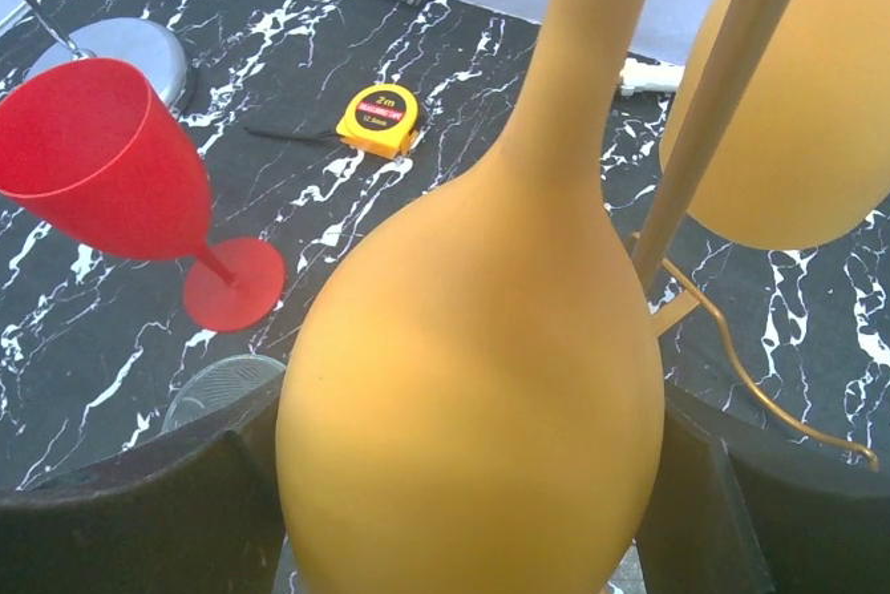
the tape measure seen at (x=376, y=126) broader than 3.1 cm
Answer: Yes
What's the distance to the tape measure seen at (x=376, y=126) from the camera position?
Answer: Roughly 43.5 cm.
